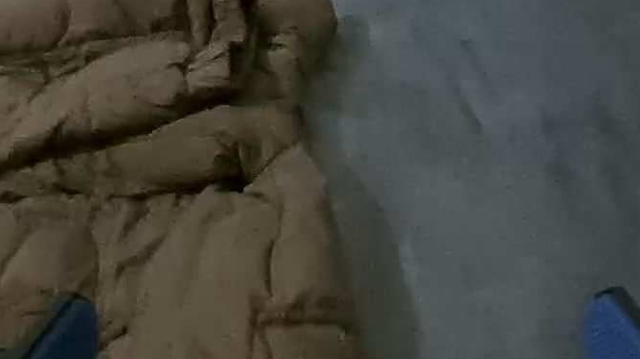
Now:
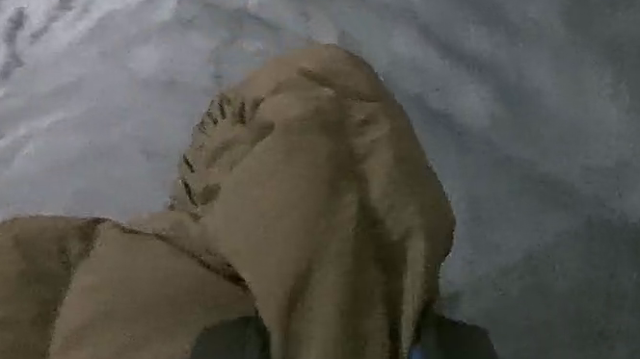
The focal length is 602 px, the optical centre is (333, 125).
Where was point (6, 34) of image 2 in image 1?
out of view
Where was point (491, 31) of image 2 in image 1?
out of view
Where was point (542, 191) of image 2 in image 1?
out of view
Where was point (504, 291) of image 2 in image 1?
out of view
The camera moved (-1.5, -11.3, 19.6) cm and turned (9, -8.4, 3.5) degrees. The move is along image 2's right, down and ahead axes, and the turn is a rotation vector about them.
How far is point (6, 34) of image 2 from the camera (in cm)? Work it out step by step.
In image 1: out of view, so can't triangulate
Estimated depth ~ 79.1 cm
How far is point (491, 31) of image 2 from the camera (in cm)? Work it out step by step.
In image 1: out of view, so can't triangulate
Estimated depth ~ 42.7 cm
